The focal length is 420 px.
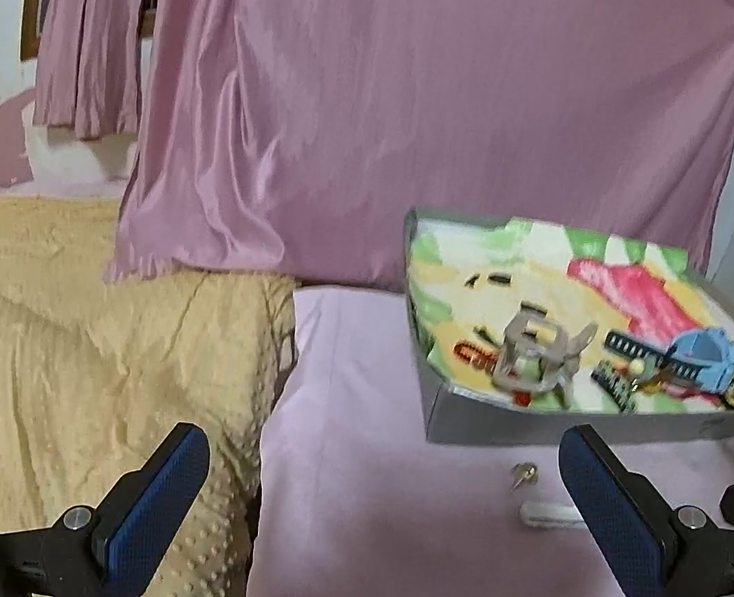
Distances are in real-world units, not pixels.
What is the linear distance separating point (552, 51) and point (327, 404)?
3.197ft

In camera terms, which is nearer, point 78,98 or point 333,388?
point 333,388

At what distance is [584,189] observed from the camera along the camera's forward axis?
0.941 metres

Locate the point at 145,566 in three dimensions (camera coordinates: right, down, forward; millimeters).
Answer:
(-46, 54, 66)

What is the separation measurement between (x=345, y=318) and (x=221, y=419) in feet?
1.009

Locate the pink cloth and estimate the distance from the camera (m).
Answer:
[392,585], 0.135 m

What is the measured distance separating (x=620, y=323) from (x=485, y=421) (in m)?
0.211

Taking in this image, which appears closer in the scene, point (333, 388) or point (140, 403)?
point (333, 388)

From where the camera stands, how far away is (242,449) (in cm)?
47.3

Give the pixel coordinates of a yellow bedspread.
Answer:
(14, 379)

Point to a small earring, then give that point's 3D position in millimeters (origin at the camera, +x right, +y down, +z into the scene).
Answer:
(524, 473), at (75, 84, 181)

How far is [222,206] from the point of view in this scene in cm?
75.2

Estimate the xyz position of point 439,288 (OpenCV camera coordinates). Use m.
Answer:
(0.055, -0.007, 0.322)

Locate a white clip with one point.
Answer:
(550,514)

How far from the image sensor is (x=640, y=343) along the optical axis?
0.255 metres

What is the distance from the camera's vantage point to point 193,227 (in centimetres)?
76.3

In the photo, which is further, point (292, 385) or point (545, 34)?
point (545, 34)

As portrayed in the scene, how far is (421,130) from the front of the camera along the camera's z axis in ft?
2.907

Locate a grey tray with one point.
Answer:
(598, 421)

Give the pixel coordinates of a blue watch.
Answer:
(695, 361)

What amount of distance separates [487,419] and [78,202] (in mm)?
1429

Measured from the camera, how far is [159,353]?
1.923 feet

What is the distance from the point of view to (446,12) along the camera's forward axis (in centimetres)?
77.0
